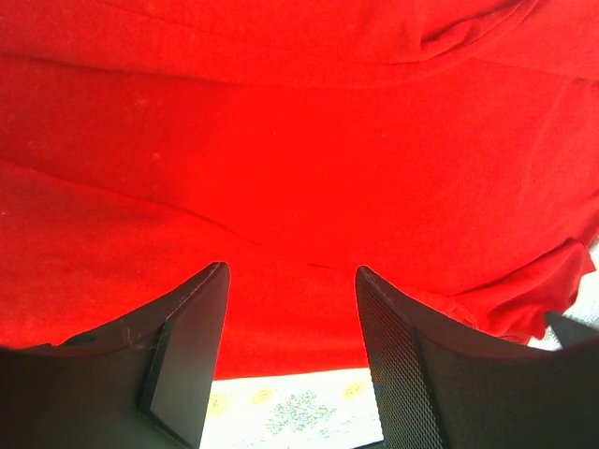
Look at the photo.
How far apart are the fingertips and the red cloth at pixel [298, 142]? Around 6.6 cm.
